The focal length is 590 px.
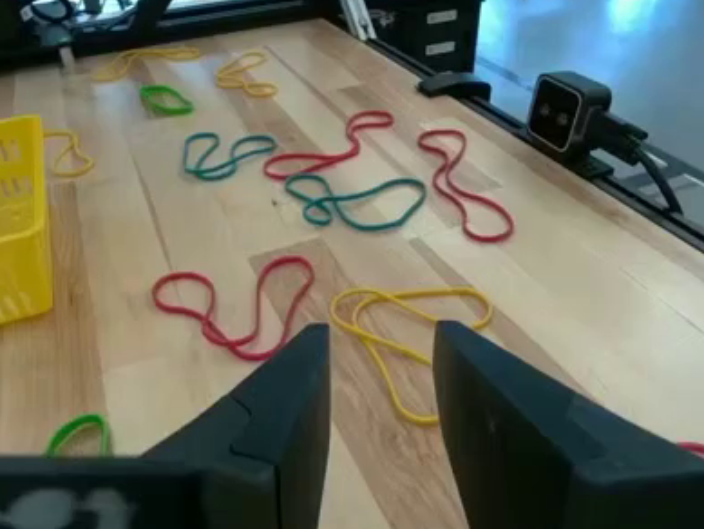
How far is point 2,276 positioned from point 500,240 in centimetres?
26.7

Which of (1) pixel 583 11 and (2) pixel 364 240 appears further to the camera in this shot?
(1) pixel 583 11

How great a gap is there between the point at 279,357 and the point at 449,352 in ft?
0.089

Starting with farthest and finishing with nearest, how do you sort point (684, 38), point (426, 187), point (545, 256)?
point (684, 38) → point (426, 187) → point (545, 256)

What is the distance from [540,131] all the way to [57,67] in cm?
50.5

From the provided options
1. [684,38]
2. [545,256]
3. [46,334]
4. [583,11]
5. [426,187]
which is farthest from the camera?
[583,11]

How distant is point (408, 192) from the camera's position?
0.394 meters

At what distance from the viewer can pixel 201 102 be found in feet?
1.725

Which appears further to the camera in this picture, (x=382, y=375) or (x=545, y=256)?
(x=545, y=256)

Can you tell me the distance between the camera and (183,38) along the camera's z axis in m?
0.685

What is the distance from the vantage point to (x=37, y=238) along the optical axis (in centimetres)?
27.1

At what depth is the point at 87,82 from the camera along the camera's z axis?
57.5 centimetres

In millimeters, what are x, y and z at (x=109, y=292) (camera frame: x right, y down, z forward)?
(-134, 15, 318)

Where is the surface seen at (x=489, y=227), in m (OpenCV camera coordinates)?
(0.083, -0.023, 0.361)

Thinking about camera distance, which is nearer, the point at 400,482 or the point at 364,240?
the point at 400,482

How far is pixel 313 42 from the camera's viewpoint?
65.9cm

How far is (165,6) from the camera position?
26.22 inches

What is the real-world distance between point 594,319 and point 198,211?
247mm

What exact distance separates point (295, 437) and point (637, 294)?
0.948ft

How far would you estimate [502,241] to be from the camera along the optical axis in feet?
1.144

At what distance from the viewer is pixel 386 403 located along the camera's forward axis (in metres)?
0.258

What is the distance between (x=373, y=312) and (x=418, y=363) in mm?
40

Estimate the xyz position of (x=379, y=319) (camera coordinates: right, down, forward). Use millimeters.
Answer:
(13, 28, 298)
